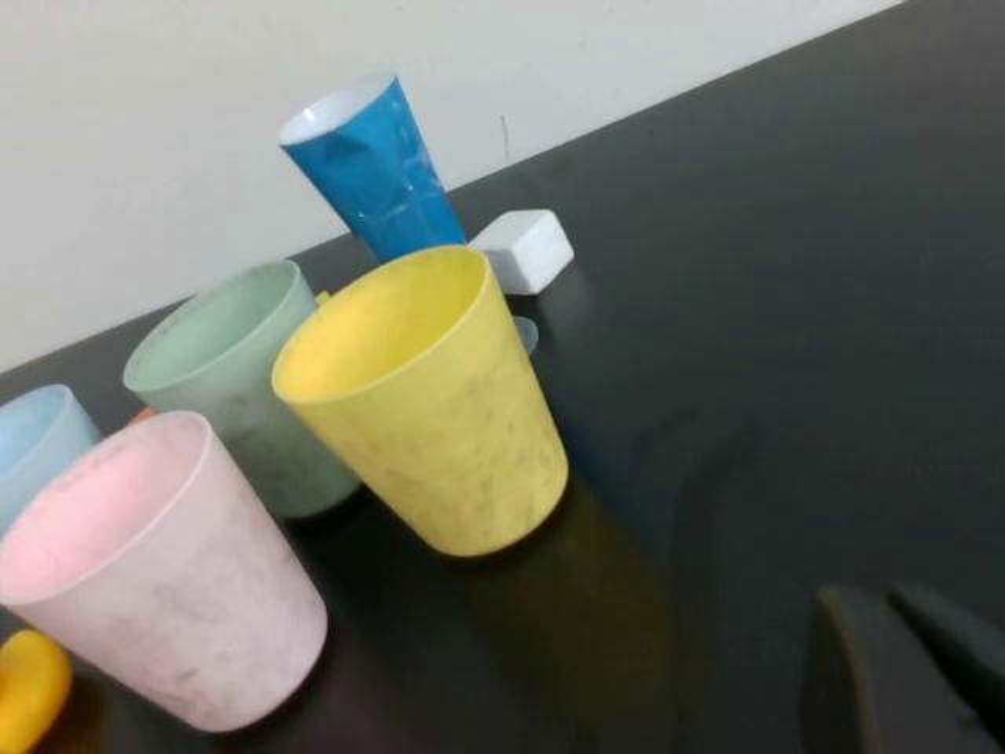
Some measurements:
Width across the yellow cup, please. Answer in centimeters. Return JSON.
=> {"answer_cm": 6.6}
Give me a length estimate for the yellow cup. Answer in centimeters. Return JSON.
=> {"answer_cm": 10.6}
